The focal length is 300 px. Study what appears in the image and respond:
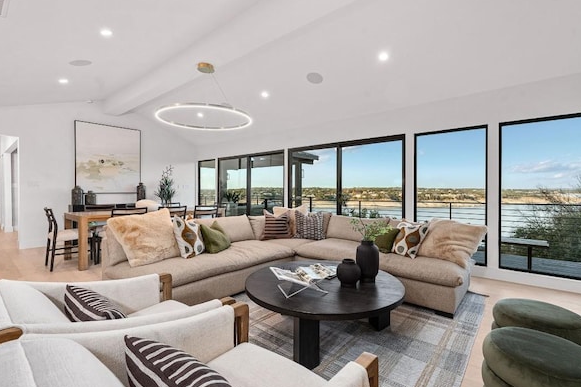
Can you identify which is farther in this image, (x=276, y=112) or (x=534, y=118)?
(x=276, y=112)

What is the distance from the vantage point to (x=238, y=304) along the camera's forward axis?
1.55 metres

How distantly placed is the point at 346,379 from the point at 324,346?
4.79ft

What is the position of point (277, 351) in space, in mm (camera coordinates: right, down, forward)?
(-97, 1198, 2295)

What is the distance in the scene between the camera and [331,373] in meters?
2.02

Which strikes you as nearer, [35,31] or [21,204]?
[35,31]

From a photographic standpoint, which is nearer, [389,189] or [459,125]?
[459,125]

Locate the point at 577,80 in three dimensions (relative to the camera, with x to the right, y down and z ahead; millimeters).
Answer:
(3474, -1367, 3533)

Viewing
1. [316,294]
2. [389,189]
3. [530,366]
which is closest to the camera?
[530,366]

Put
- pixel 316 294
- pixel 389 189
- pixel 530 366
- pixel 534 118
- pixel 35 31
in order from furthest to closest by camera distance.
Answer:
pixel 389 189 > pixel 534 118 > pixel 35 31 > pixel 316 294 > pixel 530 366

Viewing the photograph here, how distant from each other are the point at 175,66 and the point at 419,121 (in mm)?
3993

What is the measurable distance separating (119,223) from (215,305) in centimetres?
208

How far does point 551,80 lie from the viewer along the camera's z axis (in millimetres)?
3699

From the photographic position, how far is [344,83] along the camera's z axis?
4751mm

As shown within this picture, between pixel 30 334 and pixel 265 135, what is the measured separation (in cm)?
666

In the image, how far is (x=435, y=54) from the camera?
12.2 ft

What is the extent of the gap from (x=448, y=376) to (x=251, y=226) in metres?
3.14

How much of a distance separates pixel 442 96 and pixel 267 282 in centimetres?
388

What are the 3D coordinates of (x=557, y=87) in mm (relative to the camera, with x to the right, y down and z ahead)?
(3347, -1328, 3666)

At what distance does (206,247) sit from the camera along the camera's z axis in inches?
140

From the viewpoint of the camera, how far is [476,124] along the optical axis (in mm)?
4289

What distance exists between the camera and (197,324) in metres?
1.31

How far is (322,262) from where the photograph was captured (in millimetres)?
3217
